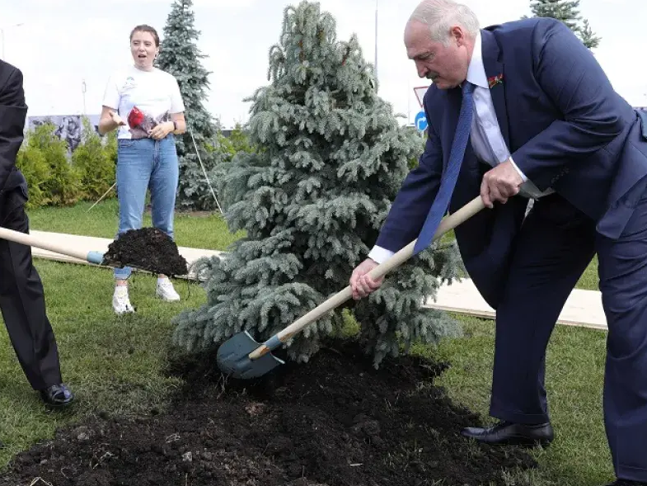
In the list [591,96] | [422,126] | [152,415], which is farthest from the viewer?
[422,126]

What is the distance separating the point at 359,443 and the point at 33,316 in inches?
75.1

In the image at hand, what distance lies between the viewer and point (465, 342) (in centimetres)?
562

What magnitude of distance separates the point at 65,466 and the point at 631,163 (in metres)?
2.65

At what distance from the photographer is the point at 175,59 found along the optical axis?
15.1 metres

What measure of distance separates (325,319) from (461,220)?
3.91ft

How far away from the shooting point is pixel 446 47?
122 inches

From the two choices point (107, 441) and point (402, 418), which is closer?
point (107, 441)

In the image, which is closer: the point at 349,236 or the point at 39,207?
the point at 349,236

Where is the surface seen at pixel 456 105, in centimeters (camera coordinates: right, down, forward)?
(58, -61, 340)

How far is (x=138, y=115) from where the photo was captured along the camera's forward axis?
6.15 metres

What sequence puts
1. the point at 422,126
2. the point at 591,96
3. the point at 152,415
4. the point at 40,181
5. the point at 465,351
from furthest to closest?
the point at 422,126 → the point at 40,181 → the point at 465,351 → the point at 152,415 → the point at 591,96

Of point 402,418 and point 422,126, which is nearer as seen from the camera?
point 402,418

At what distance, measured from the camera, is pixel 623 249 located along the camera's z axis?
3173 mm

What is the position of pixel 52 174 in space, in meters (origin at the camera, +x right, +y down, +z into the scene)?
(-5.63, -1.42, 15.40)

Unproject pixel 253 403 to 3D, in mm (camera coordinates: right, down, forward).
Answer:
(-391, 892, 4207)

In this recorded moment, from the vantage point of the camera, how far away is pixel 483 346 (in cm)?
556

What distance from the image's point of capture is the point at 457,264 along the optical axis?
438cm

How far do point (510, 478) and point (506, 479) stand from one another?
0.02 metres

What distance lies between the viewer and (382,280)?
3623 mm

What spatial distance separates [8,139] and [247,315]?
1608 mm

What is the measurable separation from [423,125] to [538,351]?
49.3 feet

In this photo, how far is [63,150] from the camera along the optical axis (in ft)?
52.2
